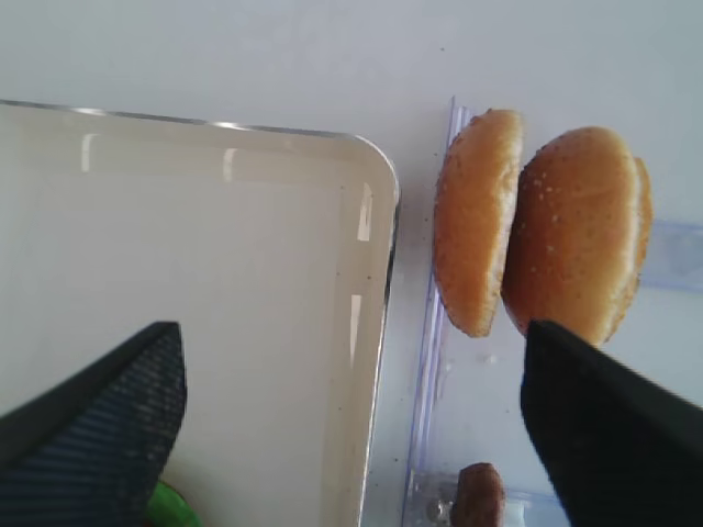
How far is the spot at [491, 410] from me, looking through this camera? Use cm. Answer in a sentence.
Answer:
The spot at [491, 410] is at a depth of 28.2 cm.
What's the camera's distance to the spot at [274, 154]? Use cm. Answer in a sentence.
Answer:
The spot at [274, 154] lies at roughly 28.6 cm from the camera.
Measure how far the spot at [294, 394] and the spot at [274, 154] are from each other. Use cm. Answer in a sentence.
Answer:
Measured point to point, the spot at [294, 394] and the spot at [274, 154] are 13.1 cm apart.
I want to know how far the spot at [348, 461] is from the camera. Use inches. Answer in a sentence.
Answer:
The spot at [348, 461] is at a depth of 11.5 in.
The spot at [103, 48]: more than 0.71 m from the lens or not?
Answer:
No
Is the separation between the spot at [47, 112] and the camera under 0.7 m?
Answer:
Yes
